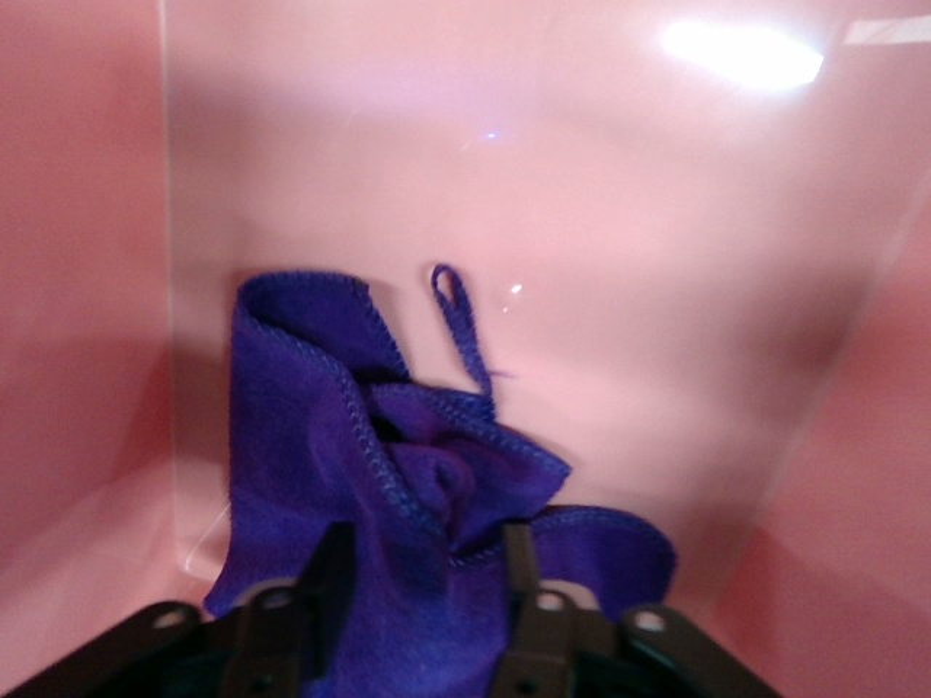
What move do the gripper fingers need, in their own frame, to reach the bin located at column 687, row 233 in metres? Digits only. Use signs: + is right and up and forward. (0.076, 0.094, 0.014)
